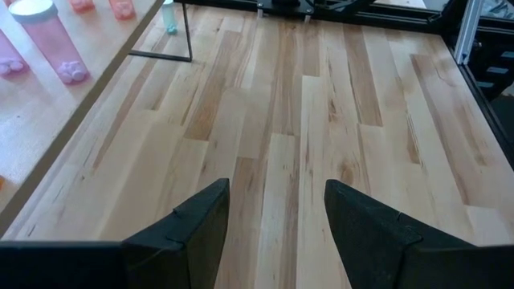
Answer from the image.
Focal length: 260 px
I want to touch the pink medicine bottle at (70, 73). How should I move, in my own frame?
172 mm to the left, 39 mm up and 131 mm forward
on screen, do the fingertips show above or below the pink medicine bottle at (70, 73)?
below
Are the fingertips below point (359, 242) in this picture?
no
